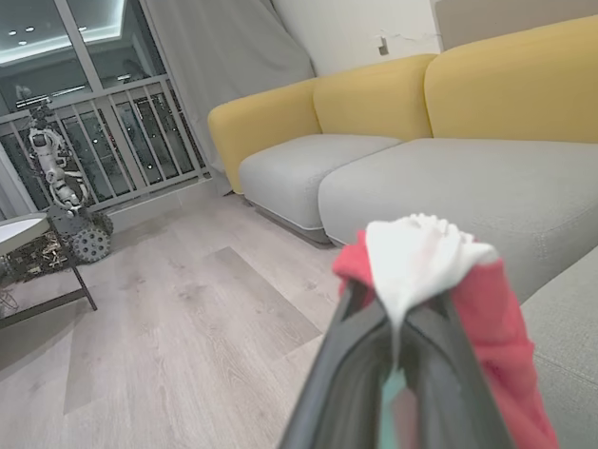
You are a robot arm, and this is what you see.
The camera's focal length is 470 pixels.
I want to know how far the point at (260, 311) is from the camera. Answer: Approx. 172.9 cm
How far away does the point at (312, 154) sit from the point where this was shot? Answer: Approx. 219.5 cm
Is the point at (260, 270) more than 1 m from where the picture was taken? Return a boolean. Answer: True
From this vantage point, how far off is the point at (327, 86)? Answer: Approx. 287.1 cm
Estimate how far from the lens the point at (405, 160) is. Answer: Approx. 154.5 cm
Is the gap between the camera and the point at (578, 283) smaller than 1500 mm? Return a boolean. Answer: True
